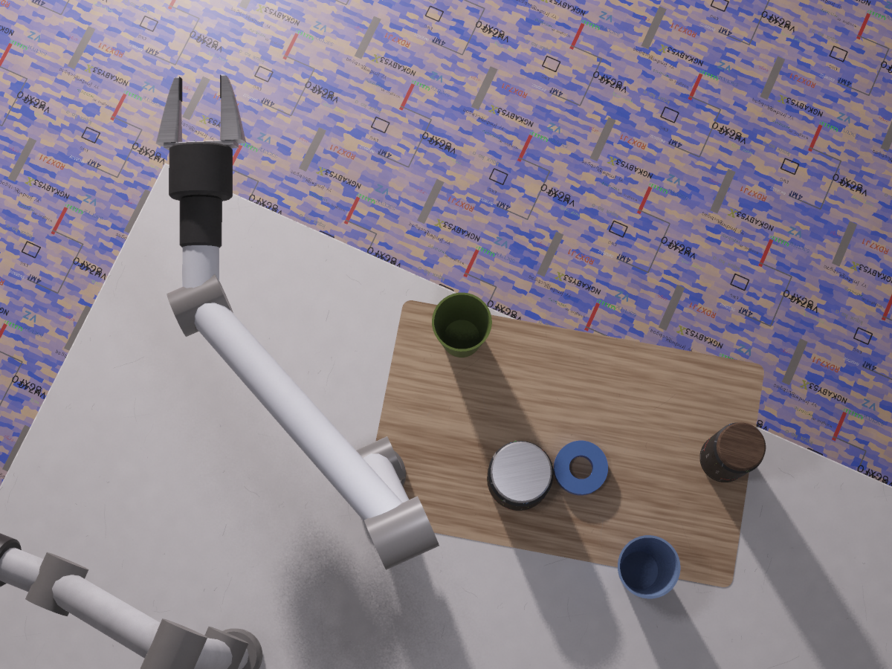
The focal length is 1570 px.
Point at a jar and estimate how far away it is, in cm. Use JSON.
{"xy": [519, 475], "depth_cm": 201.3}
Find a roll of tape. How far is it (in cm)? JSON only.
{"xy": [586, 453], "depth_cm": 209.6}
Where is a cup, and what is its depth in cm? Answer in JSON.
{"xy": [461, 323], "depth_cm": 214.6}
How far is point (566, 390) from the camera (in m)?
2.13
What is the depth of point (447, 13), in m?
3.00
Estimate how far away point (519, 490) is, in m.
2.01
